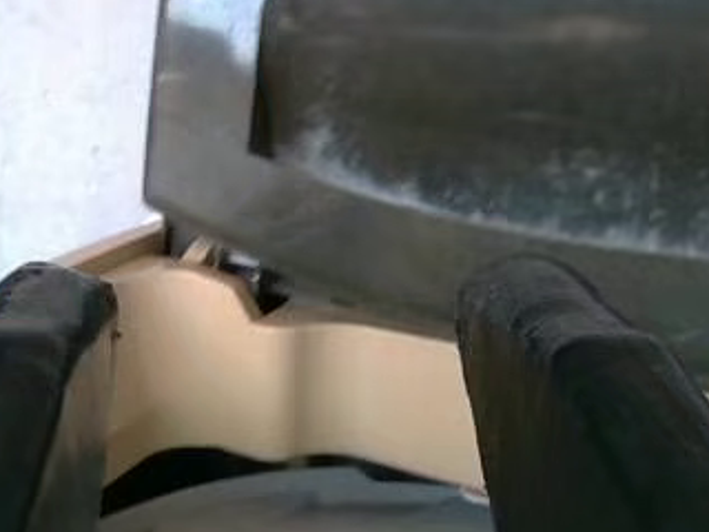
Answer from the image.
the depth at the point at <67, 5>, in centimeters?
64.3
For the point at <271, 182> and the point at <495, 422>, which is farther from the camera?
point at <271, 182>
Would you say the point at <537, 331> or the point at <395, 289> is farther from the camera?
point at <395, 289>
